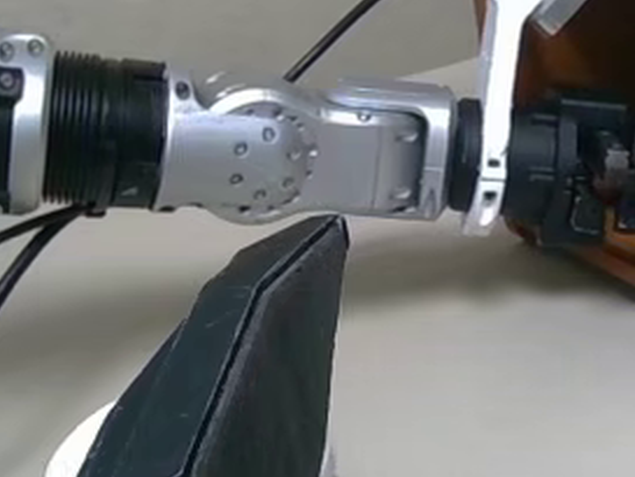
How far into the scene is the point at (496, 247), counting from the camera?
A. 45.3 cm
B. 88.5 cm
A
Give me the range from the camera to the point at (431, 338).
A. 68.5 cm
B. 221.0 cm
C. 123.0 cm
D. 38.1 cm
D
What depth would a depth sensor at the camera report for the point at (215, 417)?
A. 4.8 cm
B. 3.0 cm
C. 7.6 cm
C
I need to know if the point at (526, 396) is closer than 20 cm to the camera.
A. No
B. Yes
A
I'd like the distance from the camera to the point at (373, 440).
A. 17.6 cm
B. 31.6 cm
B
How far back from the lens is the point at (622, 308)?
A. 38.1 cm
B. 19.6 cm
A
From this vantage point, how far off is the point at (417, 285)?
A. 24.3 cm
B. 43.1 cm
B
